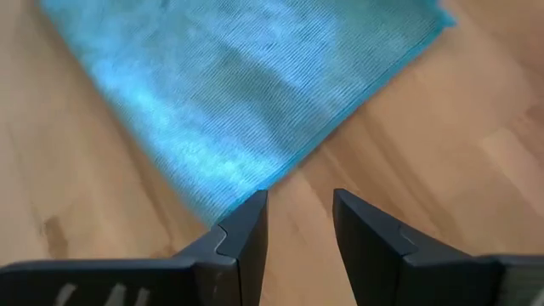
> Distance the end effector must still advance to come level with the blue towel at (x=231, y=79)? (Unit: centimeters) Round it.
Estimated 9cm.
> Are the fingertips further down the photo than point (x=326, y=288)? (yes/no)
No.
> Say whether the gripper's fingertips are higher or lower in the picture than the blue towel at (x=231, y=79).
In the picture, the gripper's fingertips appear lower than the blue towel at (x=231, y=79).
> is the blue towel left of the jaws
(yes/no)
yes
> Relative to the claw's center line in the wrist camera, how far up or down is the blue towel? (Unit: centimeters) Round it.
The blue towel is 4cm up.
